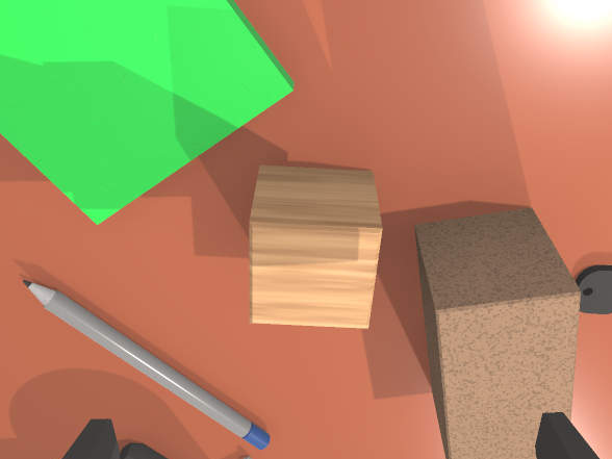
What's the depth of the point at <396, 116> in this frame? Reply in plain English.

About 0.205 m from the camera.

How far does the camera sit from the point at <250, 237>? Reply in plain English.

I'd estimate 0.185 m.

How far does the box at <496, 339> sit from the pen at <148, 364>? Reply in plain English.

About 0.148 m, straight-line.

